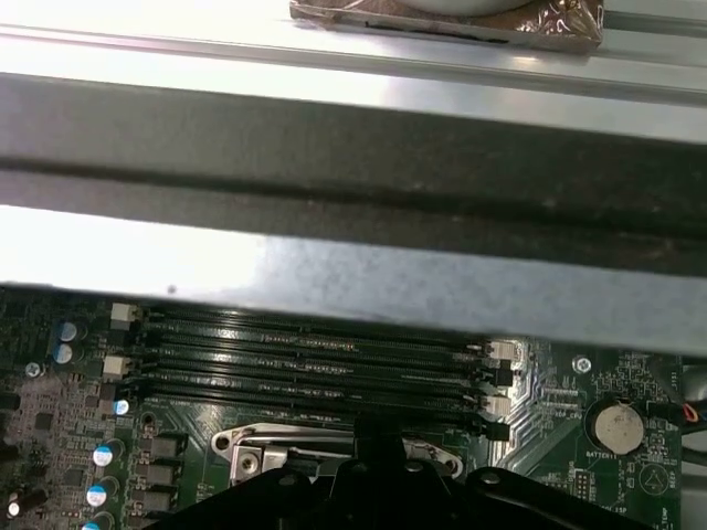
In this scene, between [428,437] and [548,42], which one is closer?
[428,437]

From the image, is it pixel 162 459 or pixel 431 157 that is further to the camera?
pixel 162 459

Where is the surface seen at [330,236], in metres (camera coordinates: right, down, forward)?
(-0.002, -0.003, 0.038)

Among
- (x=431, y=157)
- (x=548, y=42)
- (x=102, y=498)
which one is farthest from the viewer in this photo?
(x=548, y=42)

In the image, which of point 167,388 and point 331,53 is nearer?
point 167,388

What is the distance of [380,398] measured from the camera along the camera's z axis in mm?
180

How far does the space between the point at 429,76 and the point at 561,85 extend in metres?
0.068

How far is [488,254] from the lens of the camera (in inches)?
1.49

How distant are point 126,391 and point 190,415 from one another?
1.06 inches

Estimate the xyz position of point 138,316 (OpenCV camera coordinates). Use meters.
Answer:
(-0.084, 0.018, 0.172)

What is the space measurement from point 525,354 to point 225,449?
5.13 inches

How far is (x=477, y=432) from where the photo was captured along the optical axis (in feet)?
0.574

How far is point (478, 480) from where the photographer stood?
106 mm

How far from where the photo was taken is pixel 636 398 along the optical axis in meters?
0.184

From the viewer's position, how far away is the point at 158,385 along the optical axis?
0.589ft

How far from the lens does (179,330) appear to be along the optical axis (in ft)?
0.597

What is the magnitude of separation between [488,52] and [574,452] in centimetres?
19.4

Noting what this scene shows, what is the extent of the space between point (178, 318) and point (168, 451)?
0.052 m

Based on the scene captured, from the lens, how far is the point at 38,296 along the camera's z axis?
0.607 ft

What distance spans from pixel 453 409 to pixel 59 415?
16.3 cm

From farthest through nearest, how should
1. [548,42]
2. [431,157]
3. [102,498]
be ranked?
[548,42] → [102,498] → [431,157]

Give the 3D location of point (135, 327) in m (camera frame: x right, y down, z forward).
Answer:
(-0.085, 0.023, 0.172)

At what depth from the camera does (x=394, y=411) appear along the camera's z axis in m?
0.179
